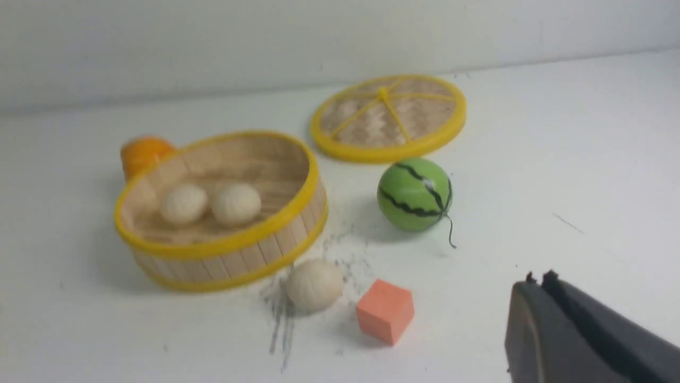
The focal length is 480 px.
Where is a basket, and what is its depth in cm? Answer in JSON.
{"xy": [202, 257], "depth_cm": 45.3}
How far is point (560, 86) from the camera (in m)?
0.670
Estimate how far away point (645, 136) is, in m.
0.553
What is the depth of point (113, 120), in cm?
87.2
